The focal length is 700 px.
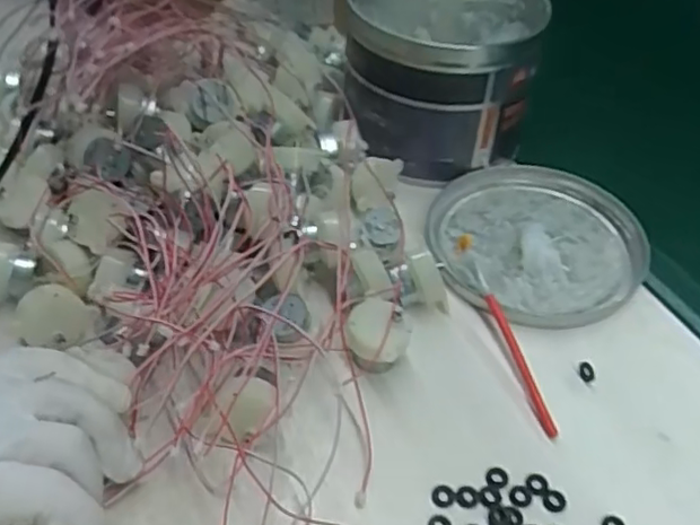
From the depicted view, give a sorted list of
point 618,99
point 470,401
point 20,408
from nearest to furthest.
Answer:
point 20,408 < point 470,401 < point 618,99

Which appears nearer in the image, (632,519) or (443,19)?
(632,519)

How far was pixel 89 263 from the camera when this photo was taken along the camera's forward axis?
36.6cm

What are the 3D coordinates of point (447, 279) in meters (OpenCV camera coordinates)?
(0.056, 0.010, 0.399)

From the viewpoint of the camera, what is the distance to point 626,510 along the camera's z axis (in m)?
0.309

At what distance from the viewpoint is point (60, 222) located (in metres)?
0.389

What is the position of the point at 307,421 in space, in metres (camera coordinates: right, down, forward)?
(-0.020, 0.077, 0.335)

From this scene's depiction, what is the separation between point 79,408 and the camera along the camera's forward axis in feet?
0.962

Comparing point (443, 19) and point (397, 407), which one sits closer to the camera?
point (397, 407)

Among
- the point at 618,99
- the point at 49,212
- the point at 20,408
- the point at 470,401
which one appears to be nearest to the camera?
the point at 20,408

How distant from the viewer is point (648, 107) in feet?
3.476

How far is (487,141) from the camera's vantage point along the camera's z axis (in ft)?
1.478

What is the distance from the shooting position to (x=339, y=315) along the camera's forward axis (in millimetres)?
350

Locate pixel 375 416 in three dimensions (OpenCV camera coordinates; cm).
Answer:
(1.3, 7.6, 34.5)

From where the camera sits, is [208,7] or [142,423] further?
[208,7]

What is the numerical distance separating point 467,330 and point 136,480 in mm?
187

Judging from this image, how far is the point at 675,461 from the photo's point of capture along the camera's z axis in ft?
1.071

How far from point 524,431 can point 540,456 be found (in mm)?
14

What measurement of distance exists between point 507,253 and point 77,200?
0.247 meters

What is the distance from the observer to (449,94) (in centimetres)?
41.7

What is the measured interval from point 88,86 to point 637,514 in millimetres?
345

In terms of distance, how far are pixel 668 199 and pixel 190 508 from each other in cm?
103.8

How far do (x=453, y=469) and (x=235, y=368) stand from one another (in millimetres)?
111
